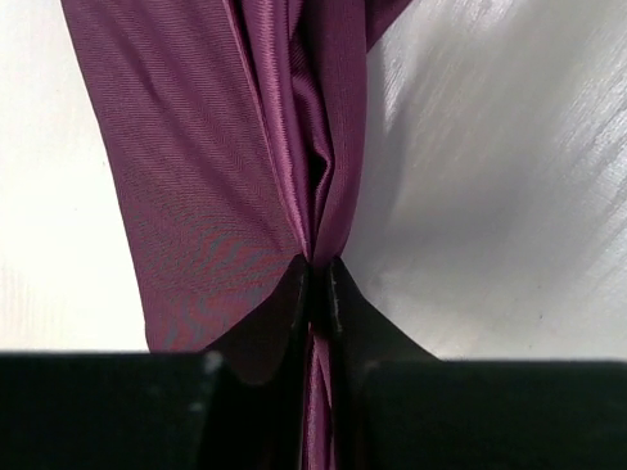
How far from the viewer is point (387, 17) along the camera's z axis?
0.356 feet

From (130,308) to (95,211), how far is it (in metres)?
0.044

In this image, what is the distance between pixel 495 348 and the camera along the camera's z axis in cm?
14.4

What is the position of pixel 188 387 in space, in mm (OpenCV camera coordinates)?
(-8, 10, 33)

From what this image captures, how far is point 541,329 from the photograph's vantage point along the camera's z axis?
5.32 inches

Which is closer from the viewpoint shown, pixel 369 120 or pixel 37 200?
pixel 369 120

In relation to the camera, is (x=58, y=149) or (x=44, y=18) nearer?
(x=44, y=18)

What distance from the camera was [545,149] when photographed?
113 mm

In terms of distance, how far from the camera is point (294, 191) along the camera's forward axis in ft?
0.410

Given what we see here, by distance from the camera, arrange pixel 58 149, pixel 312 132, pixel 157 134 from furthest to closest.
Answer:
1. pixel 58 149
2. pixel 157 134
3. pixel 312 132

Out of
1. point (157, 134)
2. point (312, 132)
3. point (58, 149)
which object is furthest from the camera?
point (58, 149)

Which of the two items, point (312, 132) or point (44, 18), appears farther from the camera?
point (44, 18)

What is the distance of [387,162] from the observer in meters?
0.130

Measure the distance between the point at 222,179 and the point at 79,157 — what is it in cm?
6.7

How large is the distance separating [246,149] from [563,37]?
3.13 inches

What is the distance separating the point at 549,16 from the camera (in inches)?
3.92

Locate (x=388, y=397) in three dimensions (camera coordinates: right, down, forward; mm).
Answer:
(5, 10, 32)

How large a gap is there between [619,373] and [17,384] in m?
0.039

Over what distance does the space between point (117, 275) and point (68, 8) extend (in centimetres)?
10.1

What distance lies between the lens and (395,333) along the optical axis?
89 mm

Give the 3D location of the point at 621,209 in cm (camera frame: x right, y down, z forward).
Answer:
(7.0, -0.6, 11.2)

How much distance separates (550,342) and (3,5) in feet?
0.636

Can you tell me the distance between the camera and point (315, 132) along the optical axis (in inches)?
4.64
